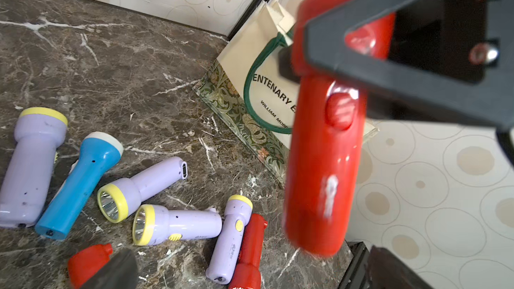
Query: Which half, bottom or top, does the blue flashlight @ <101, 149> occupy after the frame is given a three-quarter turn clockwise? Format: JSON
Result: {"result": "bottom"}
Query: After the wrist spins the camera half a turn around its viewing axis, where would the lilac flashlight @ <239, 205> be relative to the blue flashlight @ <101, 149>: left or right? Format: JSON
Result: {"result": "left"}
